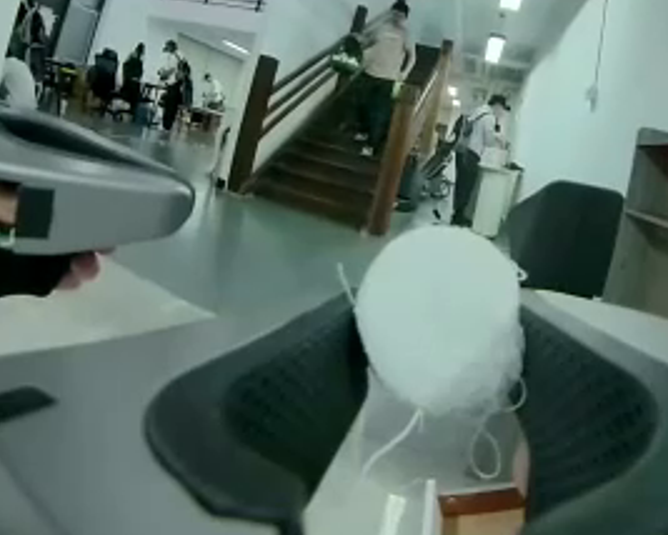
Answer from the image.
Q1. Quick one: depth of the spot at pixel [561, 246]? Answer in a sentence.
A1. The distance from the camera to the spot at pixel [561, 246] is 1.13 metres.

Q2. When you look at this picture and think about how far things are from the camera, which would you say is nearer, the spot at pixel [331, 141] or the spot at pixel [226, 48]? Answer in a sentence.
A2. In the depth comparison of the spot at pixel [331, 141] and the spot at pixel [226, 48], the closer one is the spot at pixel [331, 141].

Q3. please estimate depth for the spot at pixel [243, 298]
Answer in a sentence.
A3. In camera coordinates, the spot at pixel [243, 298] has a depth of 1.88 metres.

